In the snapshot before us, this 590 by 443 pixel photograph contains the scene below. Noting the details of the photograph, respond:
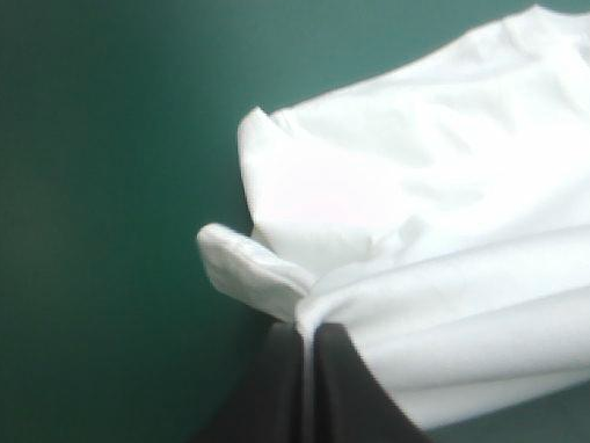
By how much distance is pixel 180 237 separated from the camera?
1.109ft

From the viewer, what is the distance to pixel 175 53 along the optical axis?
392mm

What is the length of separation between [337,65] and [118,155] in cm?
15.4

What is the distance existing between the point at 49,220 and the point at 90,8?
0.17 meters

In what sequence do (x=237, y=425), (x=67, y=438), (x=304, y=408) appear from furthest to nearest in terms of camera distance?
(x=67, y=438) > (x=304, y=408) > (x=237, y=425)

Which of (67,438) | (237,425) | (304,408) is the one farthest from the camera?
(67,438)

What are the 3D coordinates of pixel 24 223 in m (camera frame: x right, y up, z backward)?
(-0.160, -0.001, -0.346)

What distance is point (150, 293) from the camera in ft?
1.07

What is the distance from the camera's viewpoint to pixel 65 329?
31.9cm

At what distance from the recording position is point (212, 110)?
0.37m

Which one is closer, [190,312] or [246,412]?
[246,412]

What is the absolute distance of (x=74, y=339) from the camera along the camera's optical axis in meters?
0.32

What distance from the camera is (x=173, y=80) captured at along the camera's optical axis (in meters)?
0.38

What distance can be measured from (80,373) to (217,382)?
7.3 centimetres

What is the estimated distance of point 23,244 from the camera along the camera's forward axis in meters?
0.34

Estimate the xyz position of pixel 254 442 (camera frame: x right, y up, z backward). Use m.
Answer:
(-0.005, -0.028, -0.075)

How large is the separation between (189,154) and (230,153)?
2.6 cm

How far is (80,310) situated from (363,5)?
0.27 meters

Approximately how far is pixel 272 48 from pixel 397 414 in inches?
13.50

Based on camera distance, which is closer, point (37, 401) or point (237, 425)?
point (237, 425)

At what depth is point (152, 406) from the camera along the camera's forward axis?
30.1 centimetres

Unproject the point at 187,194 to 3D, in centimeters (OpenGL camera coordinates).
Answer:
(-6.5, 1.7, -34.9)

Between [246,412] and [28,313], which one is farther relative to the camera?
[28,313]
